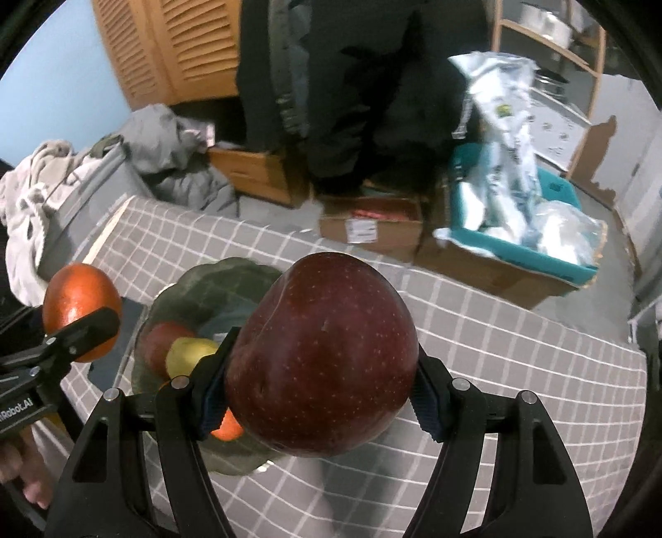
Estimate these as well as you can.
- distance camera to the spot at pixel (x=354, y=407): 2.6 inches
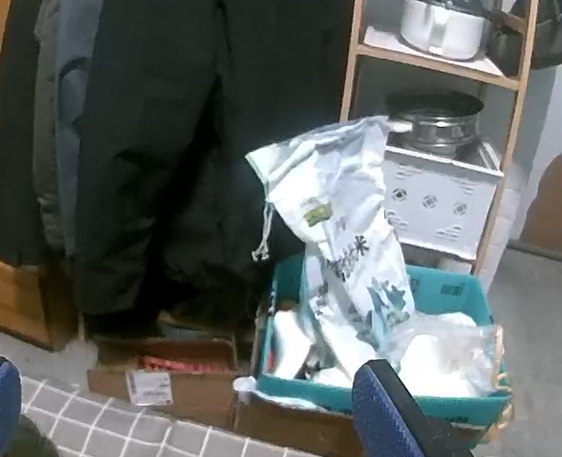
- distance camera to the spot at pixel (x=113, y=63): 22.8 inches
